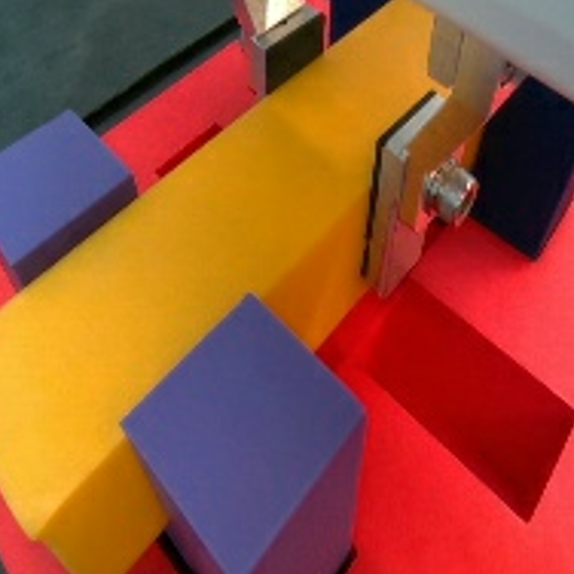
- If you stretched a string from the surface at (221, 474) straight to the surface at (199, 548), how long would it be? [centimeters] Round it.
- 1cm
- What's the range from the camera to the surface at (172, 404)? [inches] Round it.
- 3in
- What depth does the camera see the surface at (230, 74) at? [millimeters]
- 234mm
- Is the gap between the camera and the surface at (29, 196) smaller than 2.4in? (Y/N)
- N
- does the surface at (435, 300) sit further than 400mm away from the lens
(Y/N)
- N
